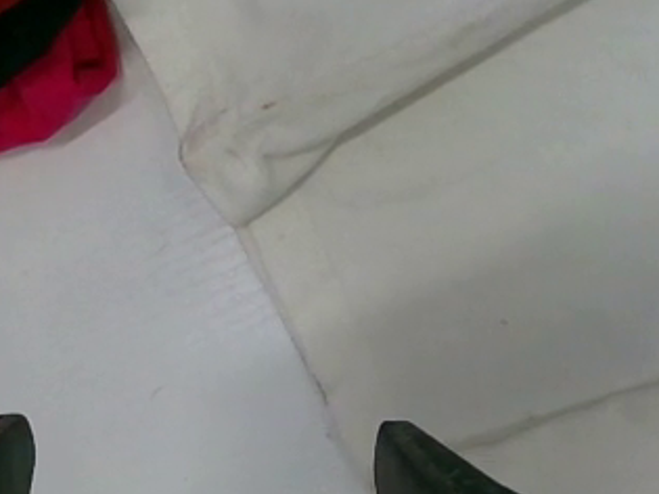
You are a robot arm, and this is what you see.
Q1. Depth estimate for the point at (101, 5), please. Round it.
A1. Around 11 inches.

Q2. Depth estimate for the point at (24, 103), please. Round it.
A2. Around 11 inches.

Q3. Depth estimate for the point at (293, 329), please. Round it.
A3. Around 11 inches.

